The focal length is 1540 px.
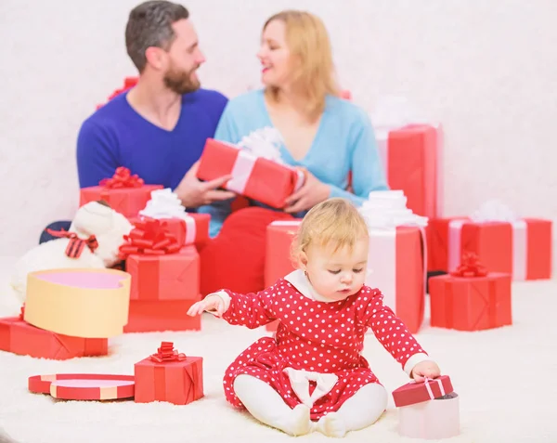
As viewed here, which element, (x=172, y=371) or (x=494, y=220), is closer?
(x=172, y=371)

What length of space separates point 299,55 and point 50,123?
1.38 m

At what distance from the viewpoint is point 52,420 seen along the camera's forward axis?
8.45 ft

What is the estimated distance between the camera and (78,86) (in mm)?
5550

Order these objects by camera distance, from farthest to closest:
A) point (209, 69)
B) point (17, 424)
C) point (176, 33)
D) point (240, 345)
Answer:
point (209, 69), point (176, 33), point (240, 345), point (17, 424)

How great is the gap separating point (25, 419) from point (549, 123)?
3.07m

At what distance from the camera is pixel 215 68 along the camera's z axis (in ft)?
18.2

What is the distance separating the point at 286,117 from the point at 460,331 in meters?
1.08

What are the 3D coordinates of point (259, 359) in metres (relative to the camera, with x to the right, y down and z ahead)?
(-0.03, 0.24, 2.66)

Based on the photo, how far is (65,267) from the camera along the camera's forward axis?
12.0ft

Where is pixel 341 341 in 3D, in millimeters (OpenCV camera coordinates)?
(106, 202, 2600)

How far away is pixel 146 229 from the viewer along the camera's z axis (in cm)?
382

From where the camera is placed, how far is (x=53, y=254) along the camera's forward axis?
371 cm

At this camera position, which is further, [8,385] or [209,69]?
[209,69]

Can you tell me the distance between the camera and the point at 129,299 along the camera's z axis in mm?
3709

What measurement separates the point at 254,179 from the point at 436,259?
2.92 ft

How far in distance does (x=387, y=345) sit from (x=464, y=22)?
2.92 meters

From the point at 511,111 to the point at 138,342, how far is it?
6.98ft

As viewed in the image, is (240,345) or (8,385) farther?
(240,345)

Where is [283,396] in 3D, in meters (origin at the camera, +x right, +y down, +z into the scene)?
(0.01, 0.29, 2.57)

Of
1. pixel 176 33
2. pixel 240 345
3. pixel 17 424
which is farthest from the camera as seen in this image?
pixel 176 33

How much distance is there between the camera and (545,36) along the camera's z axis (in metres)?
5.22

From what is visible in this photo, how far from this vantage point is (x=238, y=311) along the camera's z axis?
2.65 metres
